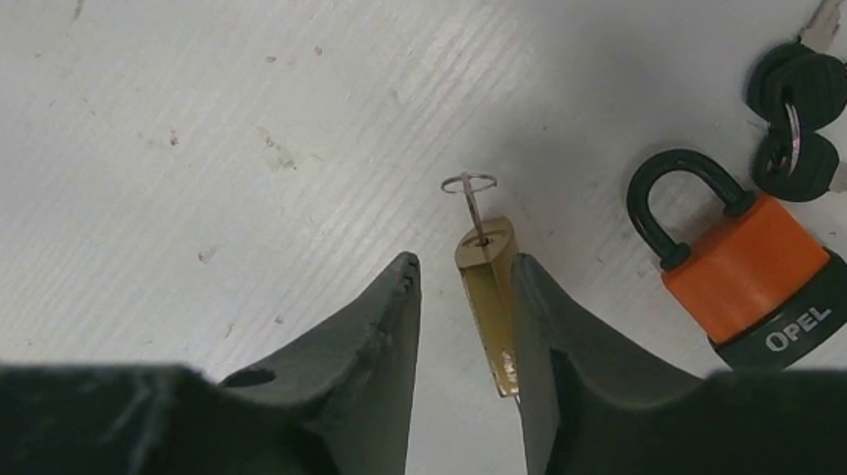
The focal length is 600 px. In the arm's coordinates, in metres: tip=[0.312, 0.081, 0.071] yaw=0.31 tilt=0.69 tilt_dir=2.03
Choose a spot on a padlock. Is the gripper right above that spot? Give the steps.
Padlock: pixel (767, 291)
Going straight down, the gripper lands at: (475, 245)
Offset right in the image ≈ 0.085 m
Offset up in the image ≈ -0.015 m
Image right, in the arm's axes = (cos(yaw), sin(yaw)) = (cos(0.31), sin(0.31)) = (0.952, 0.305)
Image up, in the arm's axes = (-sin(yaw), cos(yaw)) = (-0.305, 0.952)
Move = offset right × image right + offset up × image up = 0.085 × (0.952, 0.305) + (-0.015) × (-0.305, 0.952) = (0.085, 0.012) m
New position = tip + move = (0.312, 0.081) + (0.085, 0.012) = (0.397, 0.093) m
Distance to move = √(0.085² + 0.012²) = 0.086 m
Lined up (within 0.02 m)? 0.086 ≥ 0.02, so no
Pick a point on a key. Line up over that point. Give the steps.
Key: pixel (818, 175)
Going straight down, the gripper lands at: (475, 245)
Offset right in the image ≈ 0.101 m
Offset up in the image ≈ 0.018 m
Image right, in the arm's axes = (cos(yaw), sin(yaw)) = (cos(0.31), sin(0.31)) = (0.952, 0.305)
Image up, in the arm's axes = (-sin(yaw), cos(yaw)) = (-0.305, 0.952)
Move = offset right × image right + offset up × image up = 0.101 × (0.952, 0.305) + 0.018 × (-0.305, 0.952) = (0.091, 0.048) m
New position = tip + move = (0.312, 0.081) + (0.091, 0.048) = (0.403, 0.129) m
Distance to move = √(0.091² + 0.048²) = 0.103 m
Lined up to begin with (within 0.02 m)? 0.103 ≥ 0.02, so no
